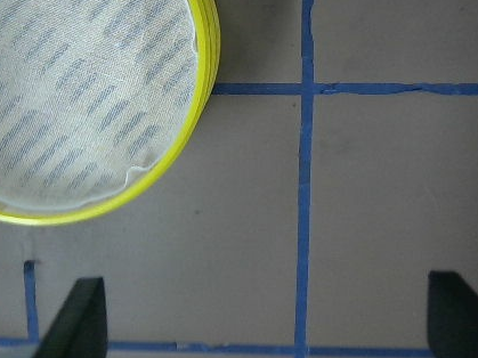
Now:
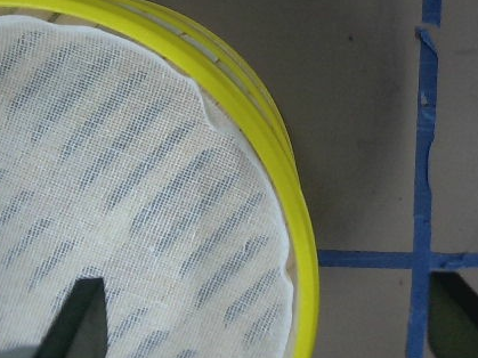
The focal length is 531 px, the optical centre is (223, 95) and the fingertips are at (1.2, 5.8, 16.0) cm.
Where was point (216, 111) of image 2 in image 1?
out of view
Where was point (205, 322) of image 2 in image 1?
[151, 92]
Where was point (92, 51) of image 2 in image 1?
out of view
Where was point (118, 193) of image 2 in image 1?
[95, 10]
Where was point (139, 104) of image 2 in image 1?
out of view
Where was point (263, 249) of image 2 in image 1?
[185, 44]
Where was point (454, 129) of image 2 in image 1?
out of view
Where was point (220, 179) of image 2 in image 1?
[158, 0]
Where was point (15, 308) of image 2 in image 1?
[33, 85]
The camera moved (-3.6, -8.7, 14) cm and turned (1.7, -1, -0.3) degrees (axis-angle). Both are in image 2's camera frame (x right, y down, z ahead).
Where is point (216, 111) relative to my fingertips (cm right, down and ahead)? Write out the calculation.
Match in image 1: out of view, so can't triangulate
Depth ≈ 19.9 cm
Right of the camera = (x − centre x) × depth ÷ focal length = (216 − 223) × 19.9 ÷ 531 = -0.3 cm
Down from the camera = (y − centre y) × depth ÷ focal length = (111 − 95) × 19.9 ÷ 531 = 0.6 cm
From the fingertips = (right, down, depth) − fingertips = (-0.3, 0.6, 19.9) − (1.2, 5.8, 16.0) = (-1.5, -5.2, 3.9) cm
Between the fingers? no
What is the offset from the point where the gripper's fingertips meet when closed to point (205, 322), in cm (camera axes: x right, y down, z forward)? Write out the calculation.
Match in image 1: (151, 92)
Lens distortion: small
With the camera's turn undone = (151, 92) rotated by (-1.7, 1, 0.3) degrees = (160, 107)
Disparity in y = 107 − 322 = -215 px
Pixels from centre = 107 − 95 = 12 px
Depth = (focal length × move down − pixels from centre × move ahead) ÷ disparity = (531 × (-8.7) − 12 × 14) ÷ (-215) = (-4619.7 − 168) ÷ (-215) = -4787.7 ÷ (-215) = 22.3 cm
Right of the camera = (x − centre x) × depth ÷ focal length = (205 − 223) × 22.3 ÷ 531 = -0.8 cm
Down from the camera = (y − centre y) × depth ÷ focal length = (322 − 95) × 22.3 ÷ 531 = 9.5 cm
From the fingertips = (right, down, depth) − fingertips = (-0.8, 9.5, 22.3) − (1.2, 5.8, 16.0) = (-2.0, 3.7, 6.3) cm
Between the fingers? no
